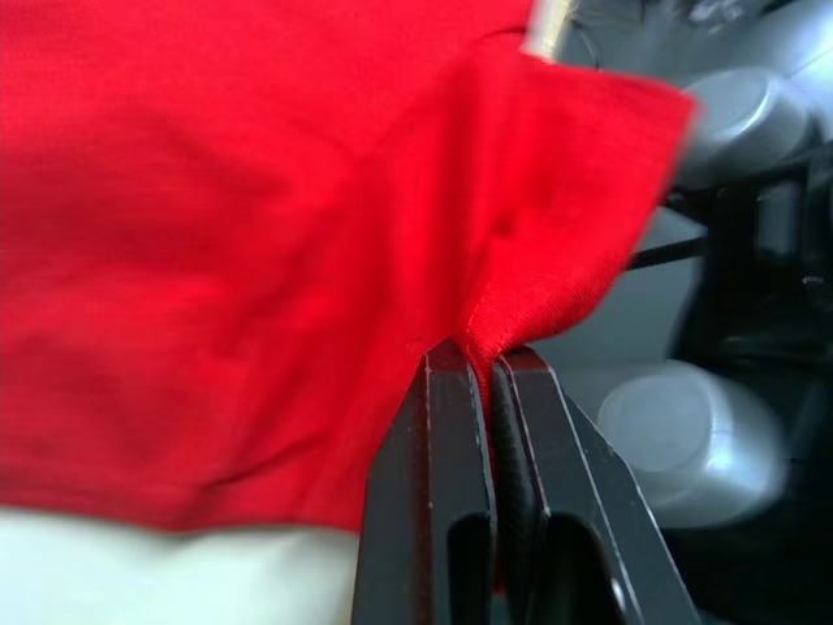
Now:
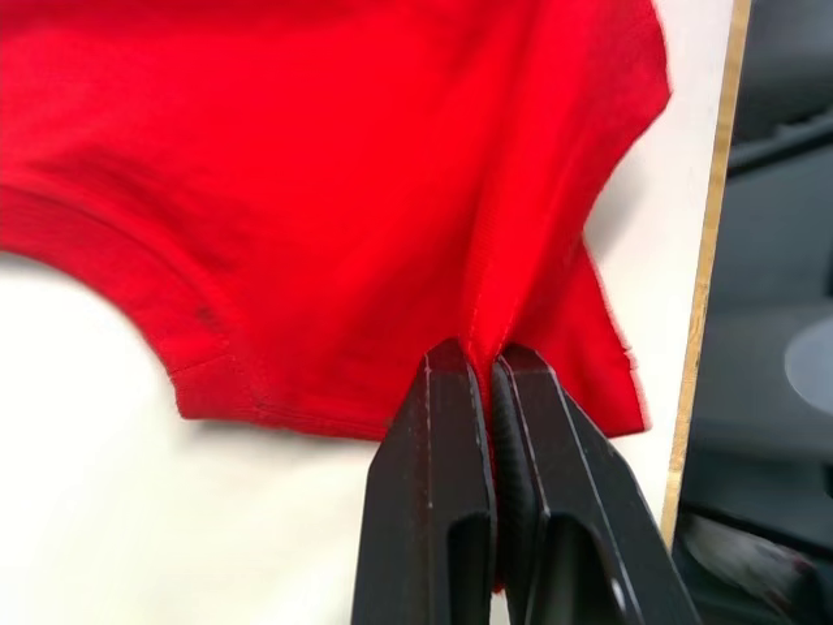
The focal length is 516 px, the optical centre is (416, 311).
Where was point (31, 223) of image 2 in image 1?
out of view
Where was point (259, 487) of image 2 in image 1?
out of view
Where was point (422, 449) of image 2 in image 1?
on the gripper
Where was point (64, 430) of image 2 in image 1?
out of view
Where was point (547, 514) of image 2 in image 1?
on the gripper
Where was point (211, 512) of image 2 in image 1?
out of view
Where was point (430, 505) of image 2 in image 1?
on the gripper
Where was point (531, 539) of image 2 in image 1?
on the gripper
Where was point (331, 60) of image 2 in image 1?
out of view
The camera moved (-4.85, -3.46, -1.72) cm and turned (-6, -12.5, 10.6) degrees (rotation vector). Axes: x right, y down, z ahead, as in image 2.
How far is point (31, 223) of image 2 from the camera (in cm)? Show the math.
Match in image 1: out of view, so can't triangulate
Depth by eye ≈ 13.4 cm
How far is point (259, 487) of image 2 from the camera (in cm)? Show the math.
Match in image 1: out of view, so can't triangulate
Depth by eye ≈ 13.3 cm
